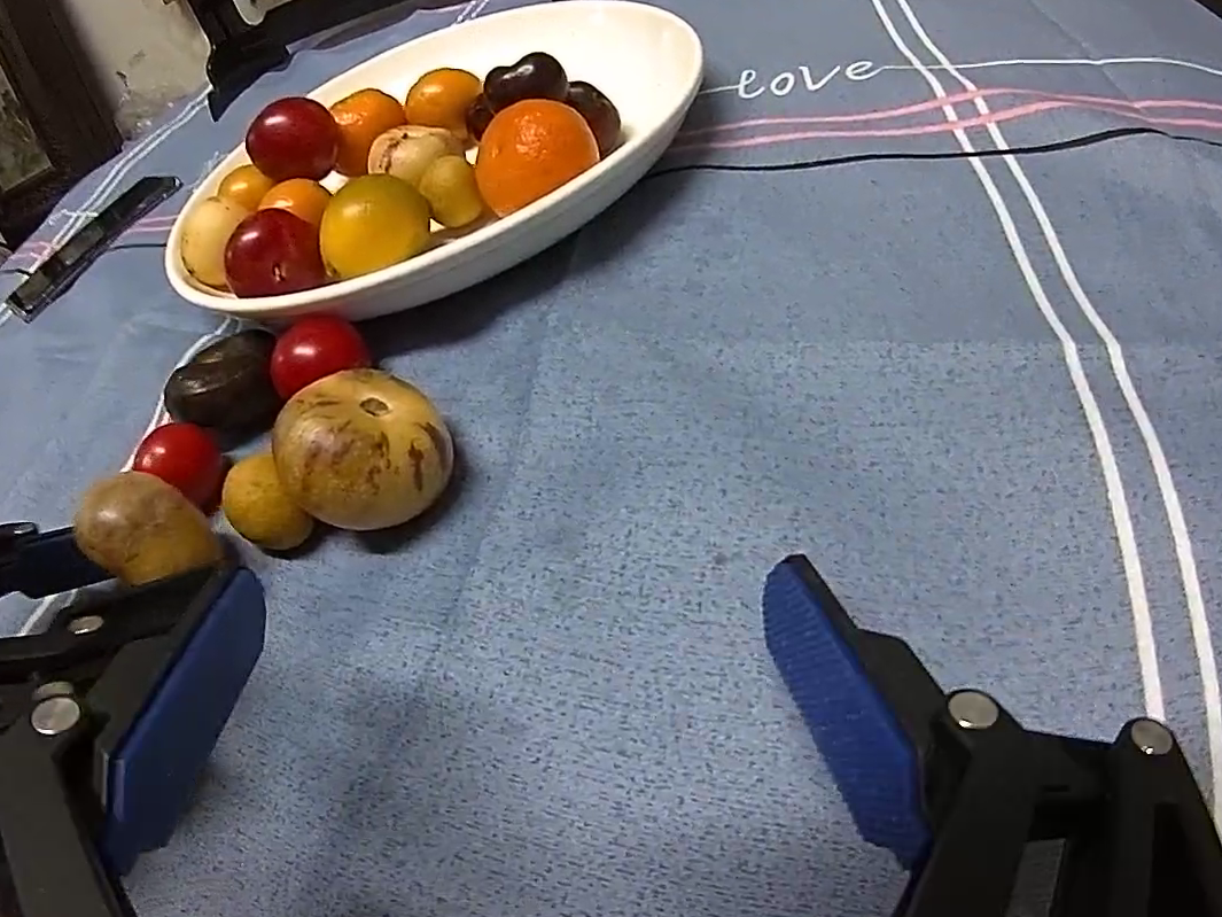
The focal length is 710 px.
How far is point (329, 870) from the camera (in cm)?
11.4
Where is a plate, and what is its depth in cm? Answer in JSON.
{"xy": [632, 49], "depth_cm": 30.7}
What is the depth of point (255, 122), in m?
0.276
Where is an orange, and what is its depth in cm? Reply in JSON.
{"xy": [537, 144], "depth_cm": 22.1}
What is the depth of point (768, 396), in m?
0.165
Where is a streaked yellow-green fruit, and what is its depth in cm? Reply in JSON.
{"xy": [358, 443], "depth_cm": 15.8}
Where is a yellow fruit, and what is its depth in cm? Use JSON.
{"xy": [256, 500], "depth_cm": 17.4}
